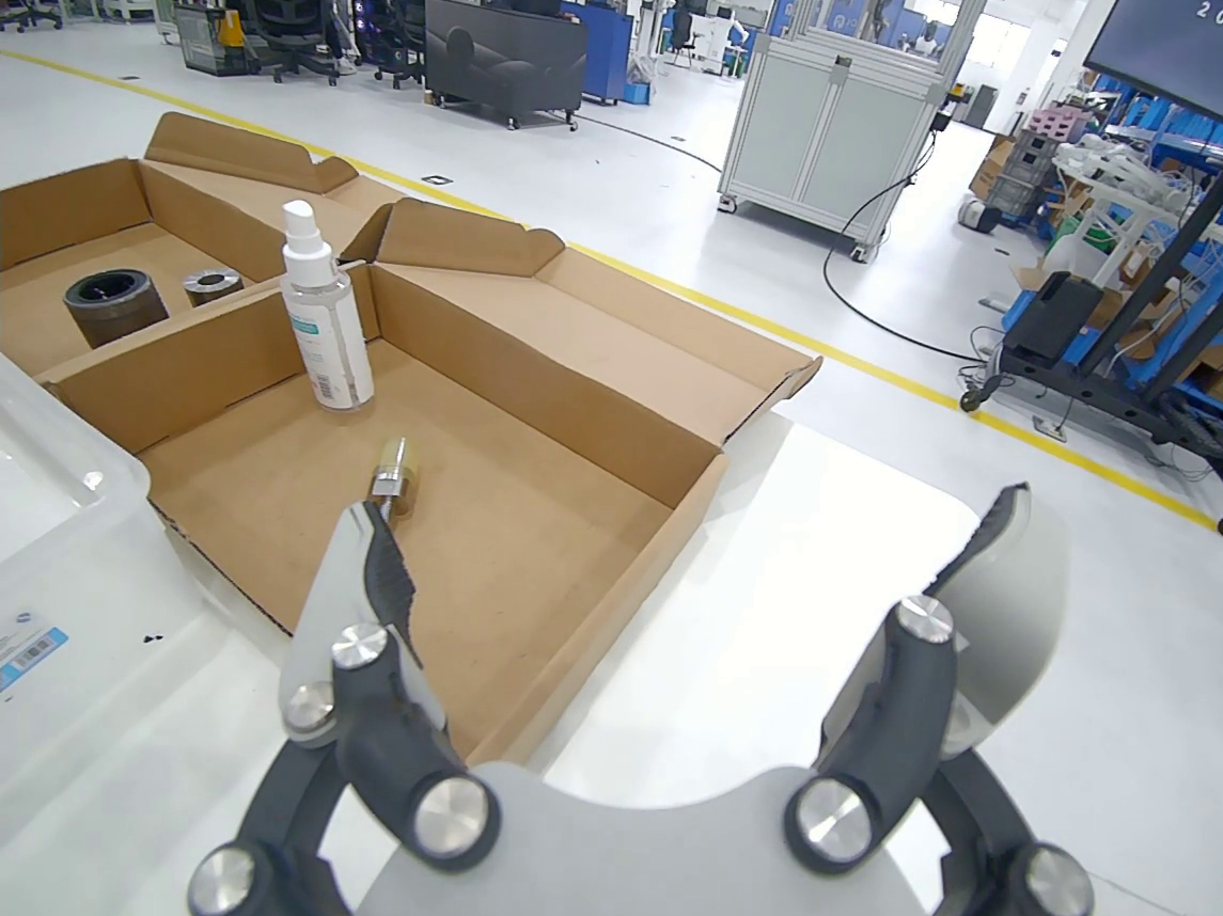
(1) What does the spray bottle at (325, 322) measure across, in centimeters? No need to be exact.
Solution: about 4 cm
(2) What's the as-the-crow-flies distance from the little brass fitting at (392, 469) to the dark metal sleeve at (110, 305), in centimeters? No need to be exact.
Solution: about 22 cm
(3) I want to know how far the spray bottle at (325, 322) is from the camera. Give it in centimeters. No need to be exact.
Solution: about 33 cm
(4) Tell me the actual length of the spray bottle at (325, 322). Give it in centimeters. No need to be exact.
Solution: about 14 cm
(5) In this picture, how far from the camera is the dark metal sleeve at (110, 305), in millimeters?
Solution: about 310 mm
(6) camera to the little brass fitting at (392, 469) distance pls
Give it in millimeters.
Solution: about 325 mm
